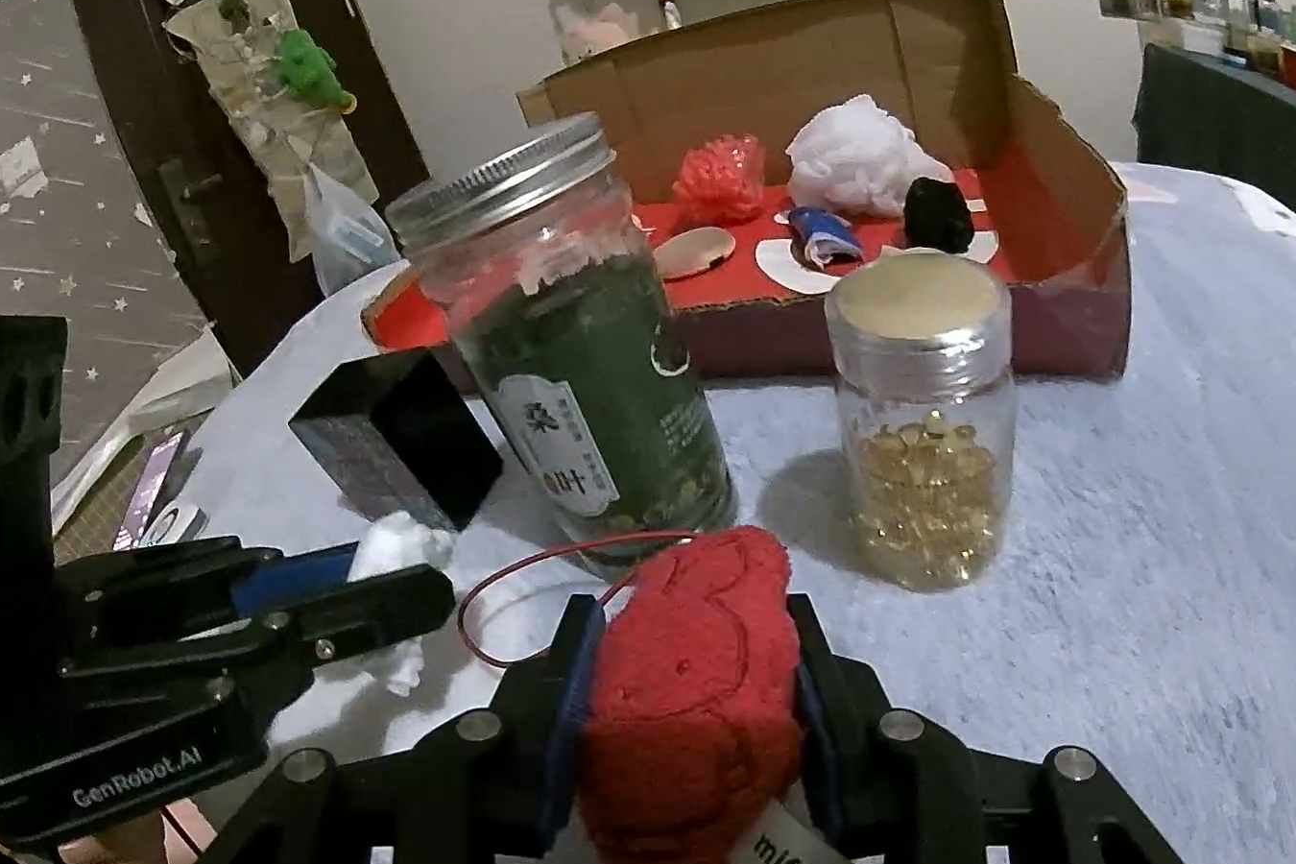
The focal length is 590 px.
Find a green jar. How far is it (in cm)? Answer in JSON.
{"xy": [532, 254], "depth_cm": 11.5}
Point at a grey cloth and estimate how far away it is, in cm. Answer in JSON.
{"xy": [1182, 592], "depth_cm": 11.2}
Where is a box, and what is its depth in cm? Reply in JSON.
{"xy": [931, 50], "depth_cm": 29.8}
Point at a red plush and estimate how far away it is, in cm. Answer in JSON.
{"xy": [691, 739], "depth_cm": 7.9}
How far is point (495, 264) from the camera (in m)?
0.12
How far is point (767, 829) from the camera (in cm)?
7.4
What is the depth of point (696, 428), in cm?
16.1
